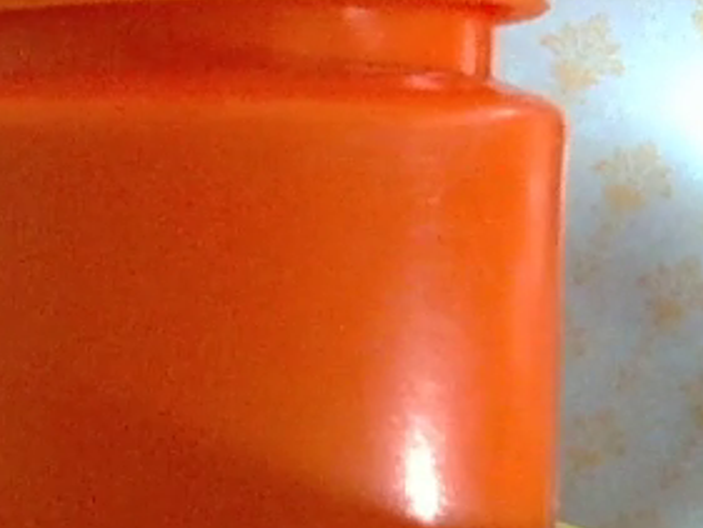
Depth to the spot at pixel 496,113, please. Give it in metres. 0.058 metres.
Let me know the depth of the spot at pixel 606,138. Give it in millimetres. 678 millimetres.
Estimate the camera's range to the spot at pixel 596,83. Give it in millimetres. 663 millimetres.
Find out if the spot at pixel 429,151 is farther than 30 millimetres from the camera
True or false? True.
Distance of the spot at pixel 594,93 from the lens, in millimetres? 665 millimetres.
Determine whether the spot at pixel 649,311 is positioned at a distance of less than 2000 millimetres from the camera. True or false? True.
